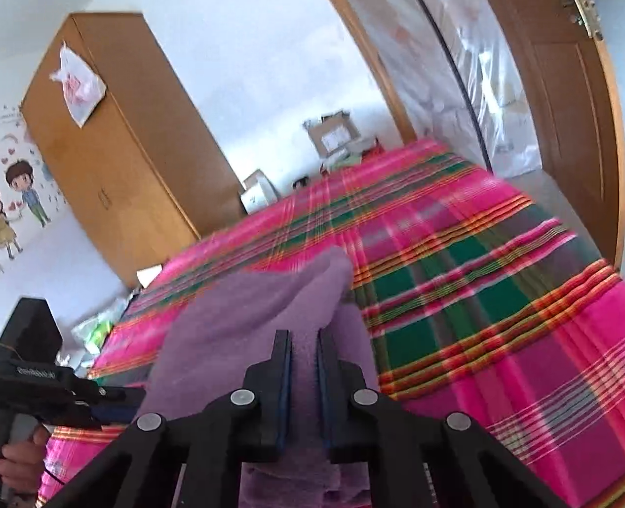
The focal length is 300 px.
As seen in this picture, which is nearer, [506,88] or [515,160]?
[506,88]

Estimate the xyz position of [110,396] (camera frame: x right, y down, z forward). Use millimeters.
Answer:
(-166, 117, 189)

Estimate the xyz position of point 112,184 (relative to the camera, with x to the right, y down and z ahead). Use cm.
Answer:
(-98.2, -34.6, 123.2)

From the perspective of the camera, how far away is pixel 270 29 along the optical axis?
1.21 metres

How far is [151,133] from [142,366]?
3.897 feet

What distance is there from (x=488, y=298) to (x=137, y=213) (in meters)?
1.50

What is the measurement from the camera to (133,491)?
42 millimetres

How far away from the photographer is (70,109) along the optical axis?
3.079 feet

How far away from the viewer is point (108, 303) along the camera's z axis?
153.1 cm

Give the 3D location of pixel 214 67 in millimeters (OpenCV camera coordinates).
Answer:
(-527, -1020, 1367)

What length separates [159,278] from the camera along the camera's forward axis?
69.4 centimetres

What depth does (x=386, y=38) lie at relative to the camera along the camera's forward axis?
132.6cm

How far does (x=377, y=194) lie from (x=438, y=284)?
0.26m

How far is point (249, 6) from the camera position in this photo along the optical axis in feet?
3.74

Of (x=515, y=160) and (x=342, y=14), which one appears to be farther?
(x=515, y=160)

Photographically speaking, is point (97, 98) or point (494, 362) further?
point (97, 98)

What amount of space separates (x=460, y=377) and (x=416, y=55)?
1.73 m

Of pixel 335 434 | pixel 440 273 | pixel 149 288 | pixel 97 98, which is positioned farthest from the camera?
pixel 97 98

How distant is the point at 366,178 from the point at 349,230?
0.20 m

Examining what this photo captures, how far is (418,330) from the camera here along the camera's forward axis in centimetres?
21.9

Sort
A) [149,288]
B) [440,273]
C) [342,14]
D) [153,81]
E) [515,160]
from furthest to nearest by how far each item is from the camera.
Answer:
[515,160] → [153,81] → [342,14] → [149,288] → [440,273]

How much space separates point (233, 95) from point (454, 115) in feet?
4.11

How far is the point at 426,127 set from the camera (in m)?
1.56
